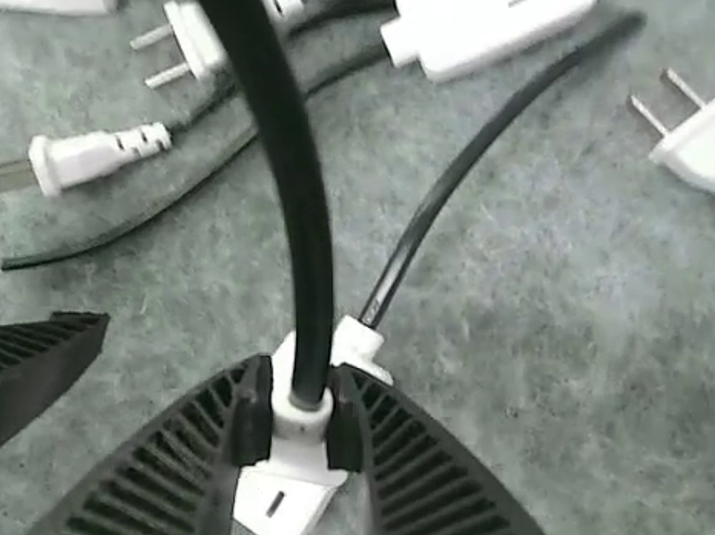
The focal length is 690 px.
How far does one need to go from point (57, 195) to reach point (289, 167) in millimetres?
149

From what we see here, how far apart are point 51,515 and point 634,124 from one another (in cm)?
18.2

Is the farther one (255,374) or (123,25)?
(123,25)

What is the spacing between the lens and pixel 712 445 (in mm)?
182

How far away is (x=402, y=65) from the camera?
0.671 feet

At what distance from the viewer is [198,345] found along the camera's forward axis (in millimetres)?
200

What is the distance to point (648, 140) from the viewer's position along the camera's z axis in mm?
203

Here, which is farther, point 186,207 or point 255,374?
point 186,207

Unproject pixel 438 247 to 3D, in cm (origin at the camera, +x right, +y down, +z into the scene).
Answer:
(2.3, -0.6, 20.0)

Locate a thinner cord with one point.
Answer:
(462, 163)

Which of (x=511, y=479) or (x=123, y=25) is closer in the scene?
(x=511, y=479)

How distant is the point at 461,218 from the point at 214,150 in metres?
0.079

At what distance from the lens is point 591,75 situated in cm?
20.9

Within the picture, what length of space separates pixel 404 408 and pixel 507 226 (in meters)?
0.099

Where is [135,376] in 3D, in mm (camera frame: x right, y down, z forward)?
(-64, 31, 198)

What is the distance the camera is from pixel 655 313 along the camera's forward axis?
0.191 metres

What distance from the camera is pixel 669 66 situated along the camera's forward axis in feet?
0.680

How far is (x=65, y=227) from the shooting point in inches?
8.30
